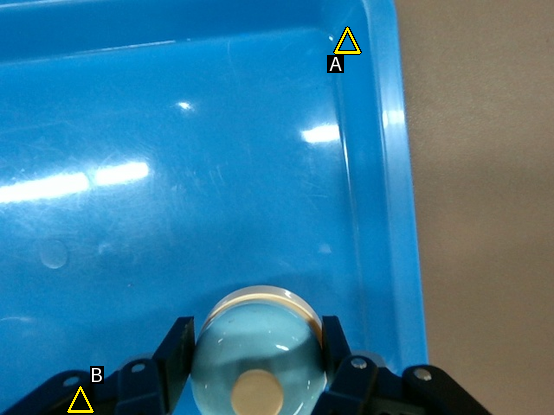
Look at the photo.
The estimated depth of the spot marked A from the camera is 0.173 m.
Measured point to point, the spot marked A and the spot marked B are 0.188 m apart.
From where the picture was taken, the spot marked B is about 0.100 m away.
